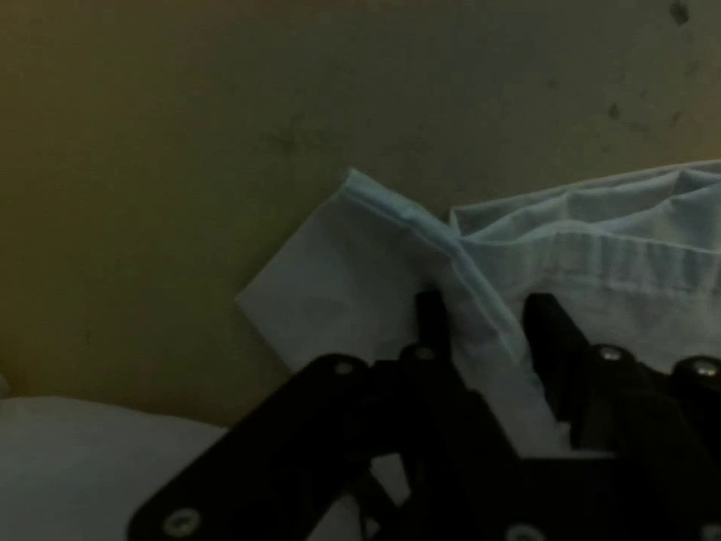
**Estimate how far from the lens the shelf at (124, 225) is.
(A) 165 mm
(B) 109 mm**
A

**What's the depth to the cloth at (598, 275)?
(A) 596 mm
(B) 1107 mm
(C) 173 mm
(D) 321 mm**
C

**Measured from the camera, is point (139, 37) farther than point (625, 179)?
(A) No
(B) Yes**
A

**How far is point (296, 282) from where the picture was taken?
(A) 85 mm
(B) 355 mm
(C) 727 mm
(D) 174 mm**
D

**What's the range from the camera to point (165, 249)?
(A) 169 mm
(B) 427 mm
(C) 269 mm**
A

